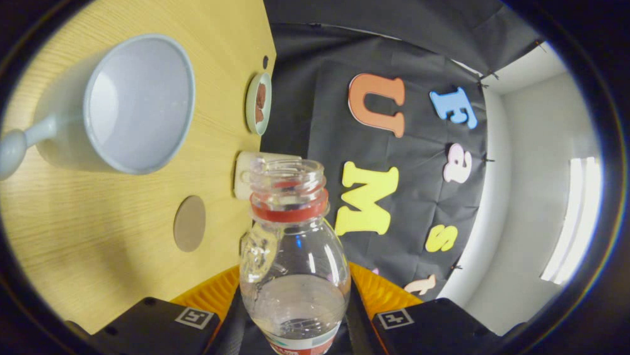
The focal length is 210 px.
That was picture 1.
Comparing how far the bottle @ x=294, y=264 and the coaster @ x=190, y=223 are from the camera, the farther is the coaster.
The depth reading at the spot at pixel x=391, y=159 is 0.92 meters.
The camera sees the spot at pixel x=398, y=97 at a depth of 0.92 meters.
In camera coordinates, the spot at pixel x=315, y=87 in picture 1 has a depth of 0.81 meters.
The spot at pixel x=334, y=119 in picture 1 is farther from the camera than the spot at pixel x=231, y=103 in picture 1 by 0.46 meters.
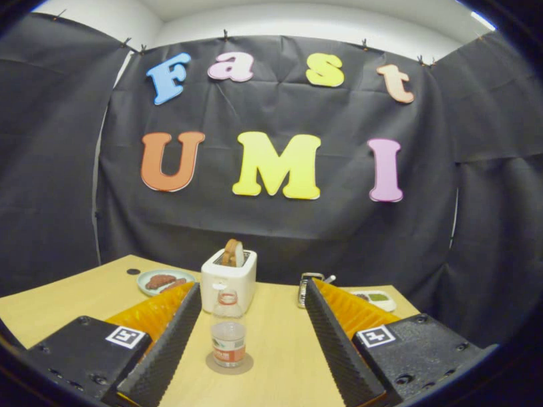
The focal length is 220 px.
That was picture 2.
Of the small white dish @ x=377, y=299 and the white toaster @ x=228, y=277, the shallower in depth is the white toaster.
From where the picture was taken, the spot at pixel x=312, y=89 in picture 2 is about 0.88 meters away.
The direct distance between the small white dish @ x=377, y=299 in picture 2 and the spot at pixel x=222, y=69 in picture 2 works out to 1.36 meters.
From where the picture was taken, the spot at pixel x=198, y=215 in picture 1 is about 0.29 meters away.
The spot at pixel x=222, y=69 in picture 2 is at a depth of 0.94 meters.
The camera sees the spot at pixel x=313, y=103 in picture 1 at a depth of 0.81 meters.
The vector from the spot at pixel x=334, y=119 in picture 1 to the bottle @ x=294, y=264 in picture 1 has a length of 0.83 meters.
